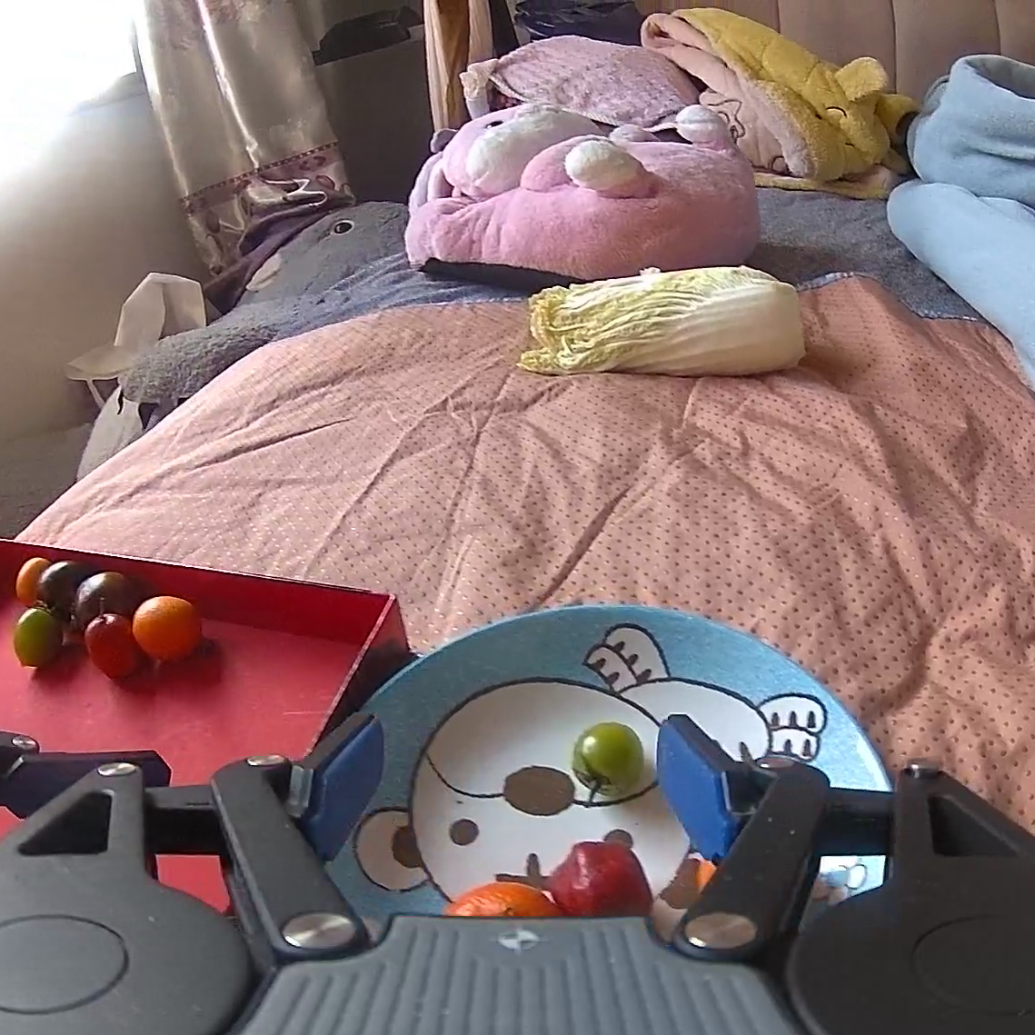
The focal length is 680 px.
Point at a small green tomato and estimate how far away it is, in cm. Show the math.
Position in the image: (607, 751)
Endpoints: (608, 721), (608, 794)
Size in the image = 794 - 721 = 73 px
Real size ≈ 2.6 cm
Distance = focal length * real size / size in the image = 680 * 2.6 / 73 = 24.2 cm
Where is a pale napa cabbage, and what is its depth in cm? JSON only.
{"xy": [669, 323], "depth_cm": 43.5}
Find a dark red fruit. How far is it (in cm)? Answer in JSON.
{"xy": [601, 880], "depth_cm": 18.9}
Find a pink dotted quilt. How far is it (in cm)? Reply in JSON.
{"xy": [705, 510], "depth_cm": 34.6}
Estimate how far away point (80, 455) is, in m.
0.993
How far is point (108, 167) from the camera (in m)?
1.112
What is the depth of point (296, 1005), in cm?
4.3
